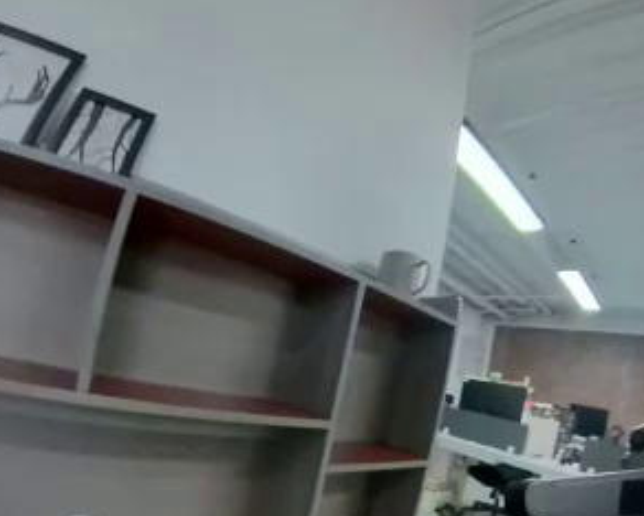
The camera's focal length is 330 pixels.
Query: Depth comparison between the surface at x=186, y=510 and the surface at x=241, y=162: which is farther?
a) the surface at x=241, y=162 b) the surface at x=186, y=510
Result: a
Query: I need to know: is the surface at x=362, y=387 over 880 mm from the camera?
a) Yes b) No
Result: b
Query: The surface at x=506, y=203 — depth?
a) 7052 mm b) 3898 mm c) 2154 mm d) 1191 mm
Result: c
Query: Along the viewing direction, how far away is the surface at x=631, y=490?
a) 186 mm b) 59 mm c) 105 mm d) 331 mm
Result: c
